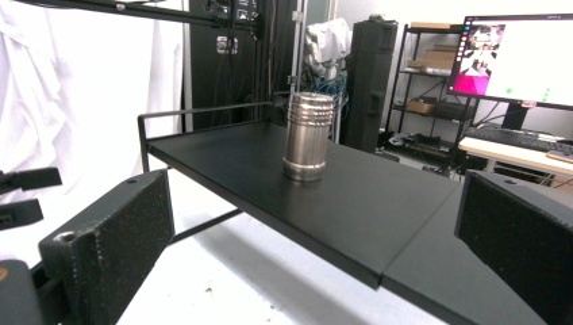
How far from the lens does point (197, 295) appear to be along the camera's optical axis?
0.327 m

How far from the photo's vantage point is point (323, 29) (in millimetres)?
2650

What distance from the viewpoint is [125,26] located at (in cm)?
154.3

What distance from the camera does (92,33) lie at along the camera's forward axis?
4.780ft

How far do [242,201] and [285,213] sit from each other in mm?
41

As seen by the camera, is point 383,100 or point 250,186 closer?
point 250,186

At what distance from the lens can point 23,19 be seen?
49.19 inches

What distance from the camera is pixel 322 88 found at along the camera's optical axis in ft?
7.799

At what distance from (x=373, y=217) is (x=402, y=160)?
2.839 m

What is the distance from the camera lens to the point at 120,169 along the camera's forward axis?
5.519 ft

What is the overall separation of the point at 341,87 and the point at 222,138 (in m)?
2.097

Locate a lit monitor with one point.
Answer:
[520, 57]

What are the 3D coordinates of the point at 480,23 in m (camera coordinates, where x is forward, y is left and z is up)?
(1.325, -0.883, 0.626)

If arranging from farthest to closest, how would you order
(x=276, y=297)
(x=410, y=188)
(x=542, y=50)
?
(x=542, y=50)
(x=276, y=297)
(x=410, y=188)

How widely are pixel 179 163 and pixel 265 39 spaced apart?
3.799ft

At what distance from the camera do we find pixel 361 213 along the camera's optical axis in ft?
0.772

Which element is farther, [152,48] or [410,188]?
[152,48]

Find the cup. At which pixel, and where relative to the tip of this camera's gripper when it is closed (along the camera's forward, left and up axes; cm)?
[308,136], offset (15.6, -1.2, 3.0)

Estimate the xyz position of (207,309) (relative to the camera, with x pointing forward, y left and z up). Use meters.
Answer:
(0.312, 0.084, -0.158)
